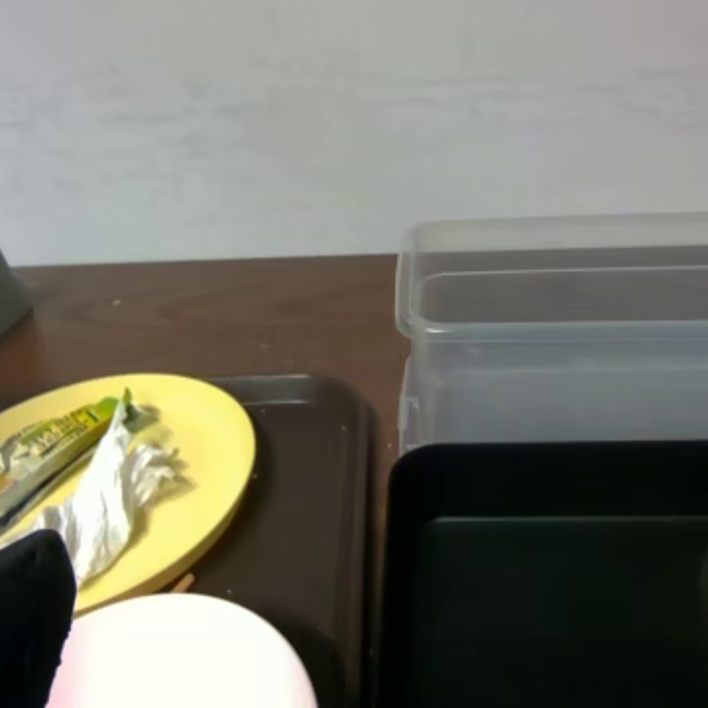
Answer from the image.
Toward the black tray at (551, 533), the yellow plate at (207, 421) must move in the image in this vertical direction: down.
To line up with the gripper, the black tray at (551, 533) must be moved to the left in this image.
For it to be horizontally centred in the picture, the yellow plate at (207, 421) would have to travel to the right.
